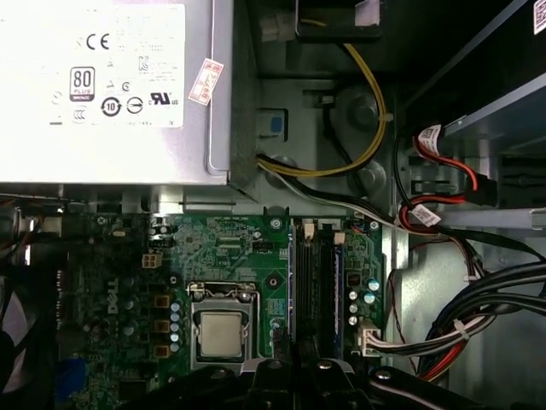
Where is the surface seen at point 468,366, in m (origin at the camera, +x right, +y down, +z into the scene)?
(0.156, 0.124, 0.265)

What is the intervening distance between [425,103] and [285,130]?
10.1 centimetres

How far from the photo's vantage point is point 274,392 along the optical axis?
87mm

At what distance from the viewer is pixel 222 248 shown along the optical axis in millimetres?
253

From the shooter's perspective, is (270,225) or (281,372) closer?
(281,372)

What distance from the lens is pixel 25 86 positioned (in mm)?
115

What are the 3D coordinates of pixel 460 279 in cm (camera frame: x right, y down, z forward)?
(14.8, 5.5, 26.3)

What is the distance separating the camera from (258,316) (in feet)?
0.808

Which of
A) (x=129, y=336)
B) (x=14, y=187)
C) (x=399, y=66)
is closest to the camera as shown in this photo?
(x=14, y=187)

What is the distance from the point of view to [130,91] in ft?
0.373

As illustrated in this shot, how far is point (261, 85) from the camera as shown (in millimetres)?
267

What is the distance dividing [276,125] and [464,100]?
0.434 feet

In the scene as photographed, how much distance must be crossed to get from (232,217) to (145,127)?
0.145 m

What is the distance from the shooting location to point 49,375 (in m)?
0.201

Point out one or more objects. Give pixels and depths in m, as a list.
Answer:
- grey metal power supply [112,85]: 0.114 m
- motherboard [223,247]: 0.253 m

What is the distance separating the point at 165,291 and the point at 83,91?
0.562 feet

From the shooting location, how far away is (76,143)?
0.114 m

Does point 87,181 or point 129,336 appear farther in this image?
point 129,336
